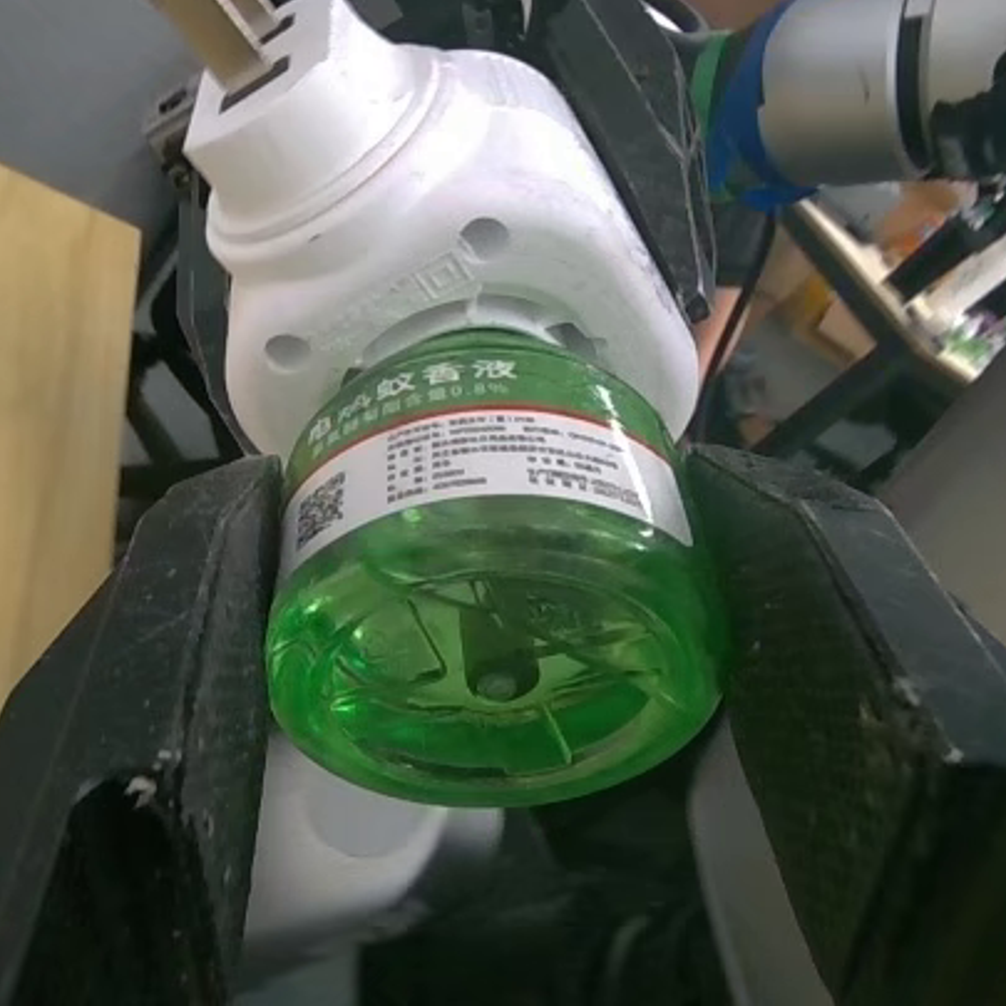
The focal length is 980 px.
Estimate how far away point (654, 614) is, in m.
0.082
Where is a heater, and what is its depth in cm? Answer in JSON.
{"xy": [408, 187], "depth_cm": 10.4}
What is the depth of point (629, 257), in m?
0.109
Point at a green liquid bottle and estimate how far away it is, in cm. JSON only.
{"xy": [493, 607], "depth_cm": 8.3}
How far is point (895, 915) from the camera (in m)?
0.062
